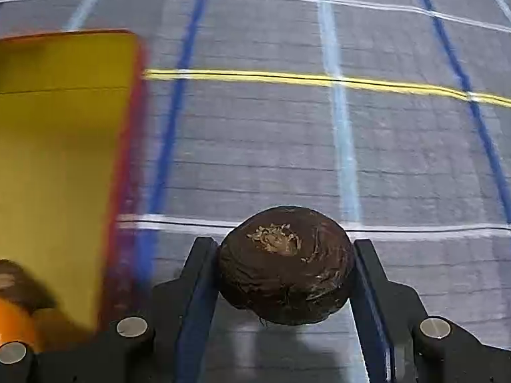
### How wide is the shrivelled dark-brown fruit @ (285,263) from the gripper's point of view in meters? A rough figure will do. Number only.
0.04

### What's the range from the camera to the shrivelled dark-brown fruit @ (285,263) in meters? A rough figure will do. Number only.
0.10

